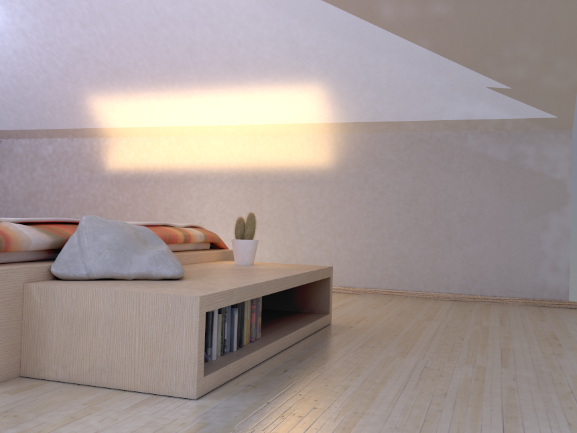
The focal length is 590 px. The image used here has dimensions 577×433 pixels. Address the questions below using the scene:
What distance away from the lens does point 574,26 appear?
3.59 m

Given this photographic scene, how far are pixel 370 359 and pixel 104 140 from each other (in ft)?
12.4

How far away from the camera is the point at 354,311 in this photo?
3653 millimetres

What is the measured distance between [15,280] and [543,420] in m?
1.66

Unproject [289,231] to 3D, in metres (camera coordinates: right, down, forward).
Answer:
(0.01, 0.12, 4.74)

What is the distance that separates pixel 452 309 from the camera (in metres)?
3.82

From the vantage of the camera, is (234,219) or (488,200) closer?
(488,200)

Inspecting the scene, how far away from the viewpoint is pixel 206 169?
500 centimetres

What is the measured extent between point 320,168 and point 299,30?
1.08 meters

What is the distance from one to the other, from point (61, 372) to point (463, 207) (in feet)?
10.3

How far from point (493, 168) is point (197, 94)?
2.34m

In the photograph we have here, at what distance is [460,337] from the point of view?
2869 mm

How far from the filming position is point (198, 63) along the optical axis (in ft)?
14.9

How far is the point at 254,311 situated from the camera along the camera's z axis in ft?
7.72

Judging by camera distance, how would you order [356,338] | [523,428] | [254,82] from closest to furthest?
[523,428] → [356,338] → [254,82]

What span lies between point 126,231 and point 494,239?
9.26 ft

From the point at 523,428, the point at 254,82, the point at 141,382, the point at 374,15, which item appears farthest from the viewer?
the point at 254,82

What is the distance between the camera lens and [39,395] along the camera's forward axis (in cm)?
178

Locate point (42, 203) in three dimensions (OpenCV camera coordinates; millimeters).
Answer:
(-2261, -124, 5556)

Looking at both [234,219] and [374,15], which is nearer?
[374,15]

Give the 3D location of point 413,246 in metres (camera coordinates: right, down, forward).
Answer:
(0.94, 0.23, 4.41)

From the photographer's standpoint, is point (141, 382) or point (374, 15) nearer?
point (141, 382)

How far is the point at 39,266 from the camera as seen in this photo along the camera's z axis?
6.71 ft
